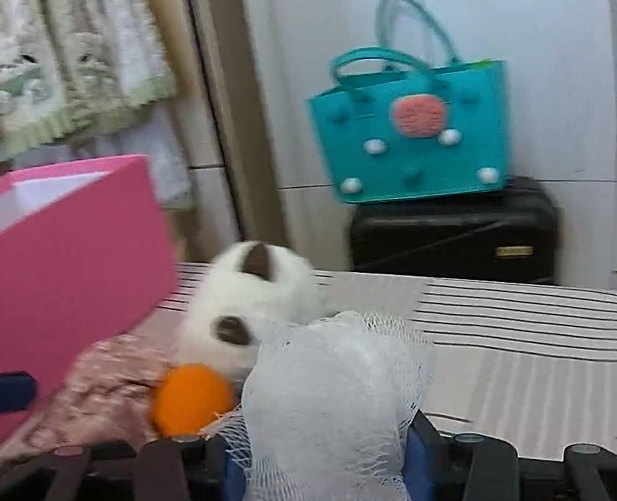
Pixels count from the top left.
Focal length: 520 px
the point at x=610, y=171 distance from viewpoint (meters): 0.870
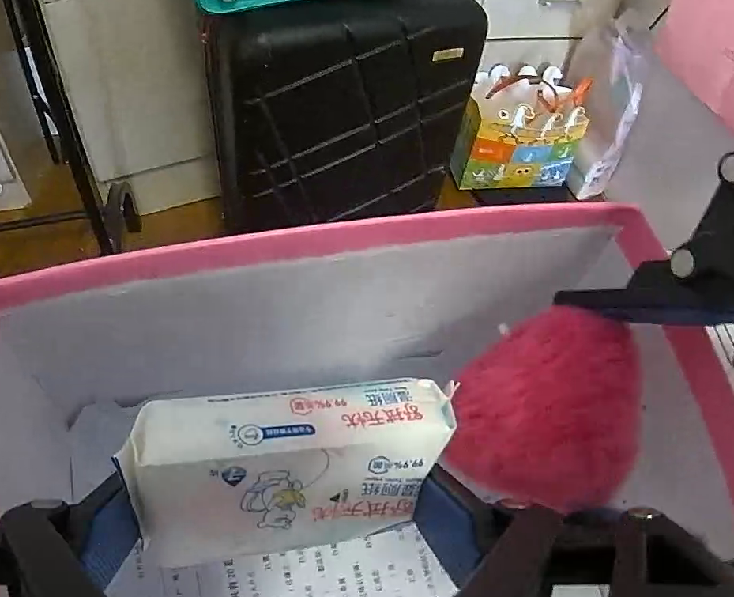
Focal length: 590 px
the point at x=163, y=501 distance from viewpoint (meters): 0.119
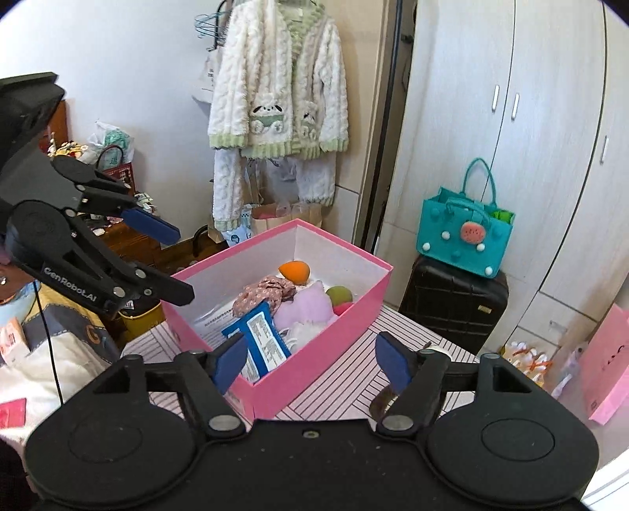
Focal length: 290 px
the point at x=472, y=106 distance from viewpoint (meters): 0.751
